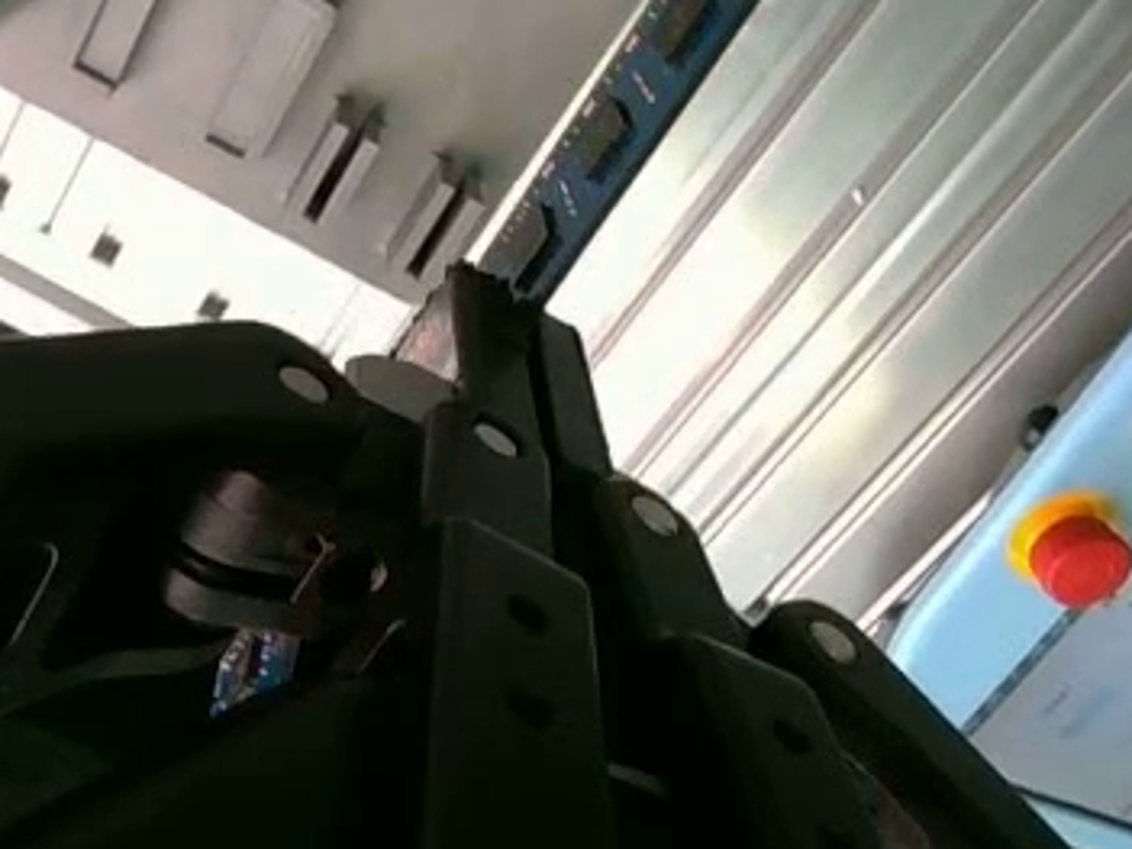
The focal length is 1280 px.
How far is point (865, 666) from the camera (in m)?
0.125
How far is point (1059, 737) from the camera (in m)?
0.479
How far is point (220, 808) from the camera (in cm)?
7.6
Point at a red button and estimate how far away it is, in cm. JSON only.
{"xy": [1082, 563], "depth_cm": 40.5}
